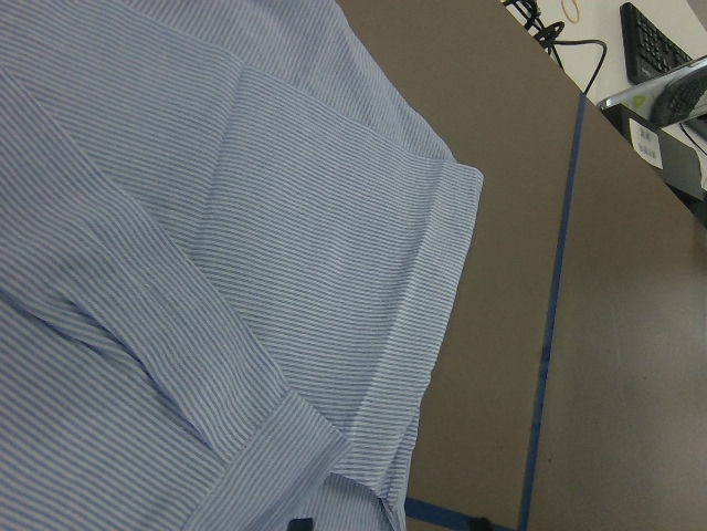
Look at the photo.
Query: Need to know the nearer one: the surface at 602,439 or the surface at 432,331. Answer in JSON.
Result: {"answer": "surface at 432,331"}
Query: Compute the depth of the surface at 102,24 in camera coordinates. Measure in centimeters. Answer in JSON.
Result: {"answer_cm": 22.8}
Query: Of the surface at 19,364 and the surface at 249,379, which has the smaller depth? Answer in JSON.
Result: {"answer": "surface at 19,364"}
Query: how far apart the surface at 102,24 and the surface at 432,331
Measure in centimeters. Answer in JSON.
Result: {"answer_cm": 22.9}
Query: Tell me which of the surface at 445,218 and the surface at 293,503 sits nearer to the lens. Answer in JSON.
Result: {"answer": "surface at 293,503"}
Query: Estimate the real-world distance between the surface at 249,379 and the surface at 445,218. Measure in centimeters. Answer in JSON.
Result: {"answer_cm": 17.0}
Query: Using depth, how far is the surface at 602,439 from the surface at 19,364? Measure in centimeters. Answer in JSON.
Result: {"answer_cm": 41.2}
